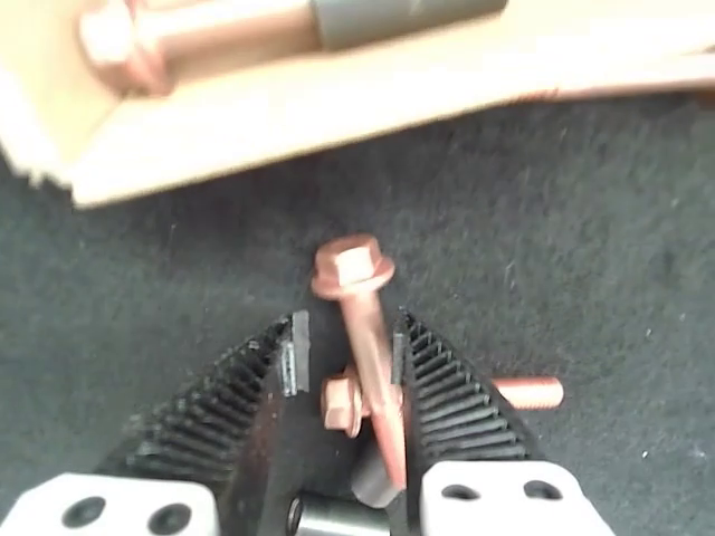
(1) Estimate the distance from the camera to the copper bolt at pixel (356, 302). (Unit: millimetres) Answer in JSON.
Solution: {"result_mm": 133}
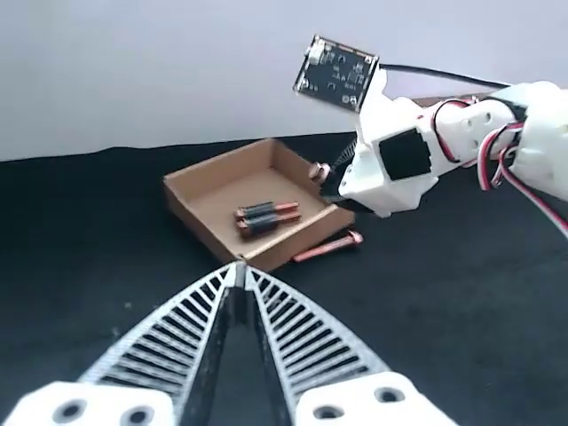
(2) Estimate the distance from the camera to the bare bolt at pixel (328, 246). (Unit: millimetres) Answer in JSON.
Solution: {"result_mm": 408}
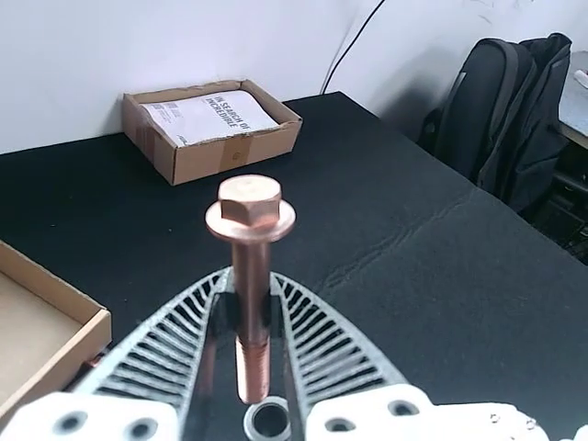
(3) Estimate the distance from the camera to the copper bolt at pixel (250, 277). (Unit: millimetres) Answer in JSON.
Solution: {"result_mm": 114}
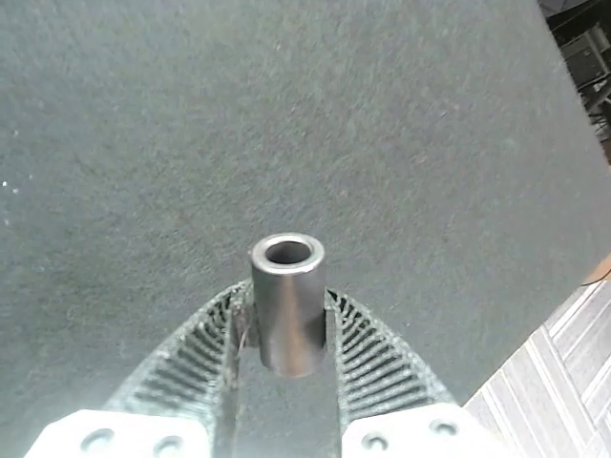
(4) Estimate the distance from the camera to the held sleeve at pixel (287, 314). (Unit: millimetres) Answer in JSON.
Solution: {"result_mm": 111}
